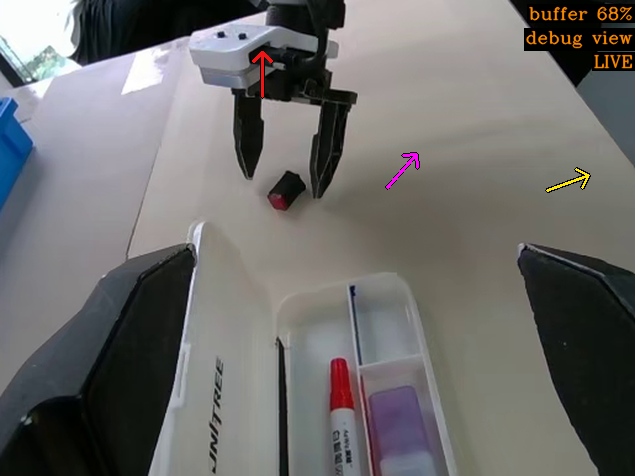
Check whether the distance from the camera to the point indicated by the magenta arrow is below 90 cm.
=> Yes
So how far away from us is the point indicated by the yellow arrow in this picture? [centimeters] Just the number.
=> 33.3
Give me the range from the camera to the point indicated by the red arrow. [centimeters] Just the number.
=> 30.1
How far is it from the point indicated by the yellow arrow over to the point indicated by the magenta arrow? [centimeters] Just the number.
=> 12.6
